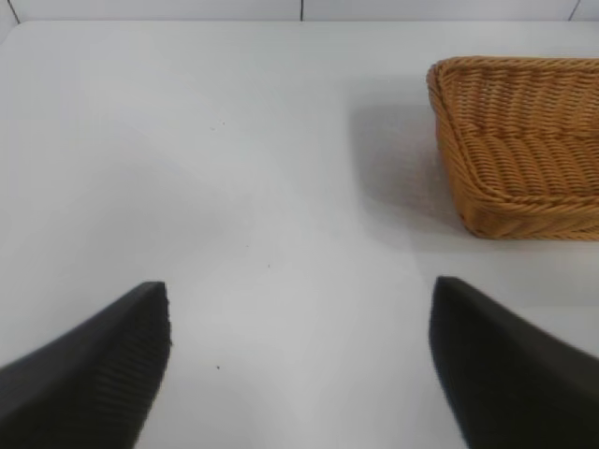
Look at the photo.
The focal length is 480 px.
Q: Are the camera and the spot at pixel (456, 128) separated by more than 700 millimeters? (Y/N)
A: N
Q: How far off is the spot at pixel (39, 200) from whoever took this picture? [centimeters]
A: about 44.7 centimeters
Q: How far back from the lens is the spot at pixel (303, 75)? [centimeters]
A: about 58.6 centimeters
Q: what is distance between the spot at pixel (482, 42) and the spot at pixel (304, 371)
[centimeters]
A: about 50.9 centimeters
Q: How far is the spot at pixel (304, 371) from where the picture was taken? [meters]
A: about 0.354 meters
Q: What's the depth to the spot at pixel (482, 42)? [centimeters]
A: about 64.7 centimeters
